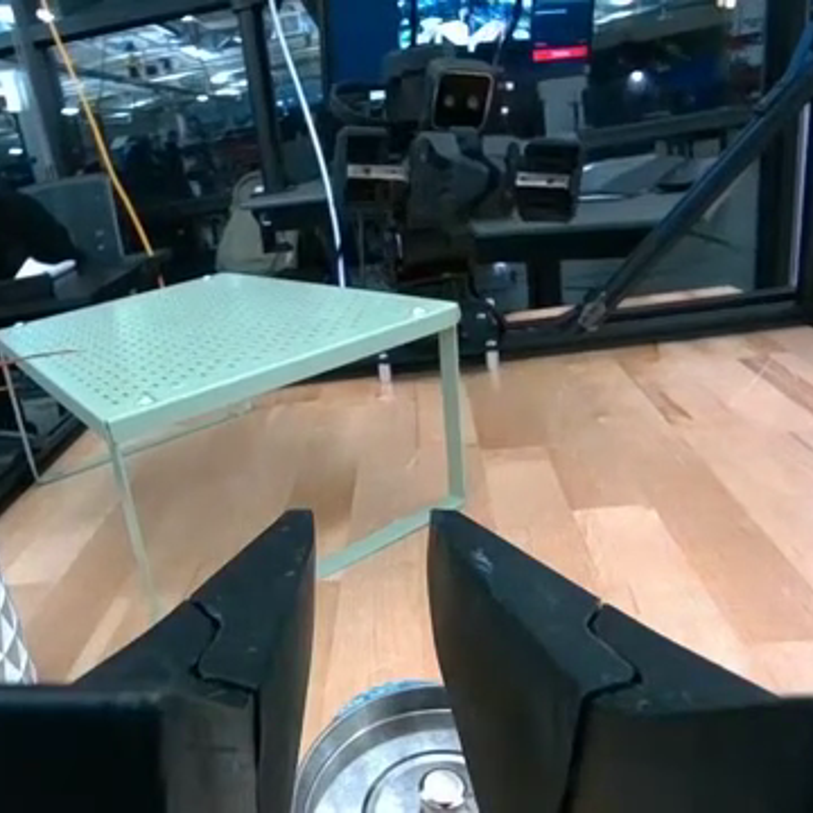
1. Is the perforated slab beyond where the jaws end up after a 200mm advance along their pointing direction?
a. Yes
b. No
a.
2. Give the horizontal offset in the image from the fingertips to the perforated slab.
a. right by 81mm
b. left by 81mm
b.
